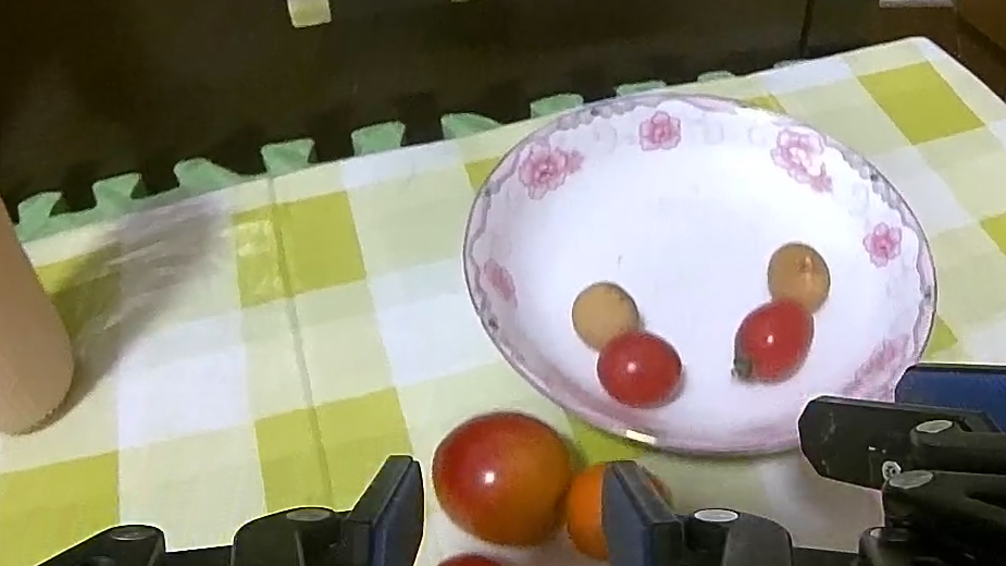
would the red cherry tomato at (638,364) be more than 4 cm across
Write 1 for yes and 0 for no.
0
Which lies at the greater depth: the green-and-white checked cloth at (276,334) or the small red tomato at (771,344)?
green-and-white checked cloth
